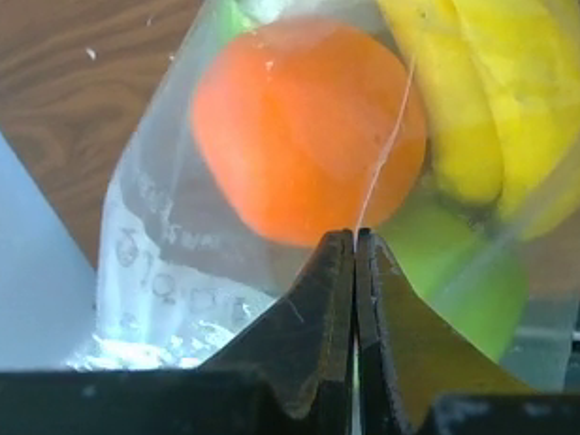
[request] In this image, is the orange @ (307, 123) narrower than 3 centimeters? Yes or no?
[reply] no
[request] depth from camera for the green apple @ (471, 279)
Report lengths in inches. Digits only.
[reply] 10.0
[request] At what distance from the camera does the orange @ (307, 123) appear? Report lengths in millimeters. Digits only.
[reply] 227
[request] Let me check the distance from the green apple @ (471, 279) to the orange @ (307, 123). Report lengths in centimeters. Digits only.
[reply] 7.9
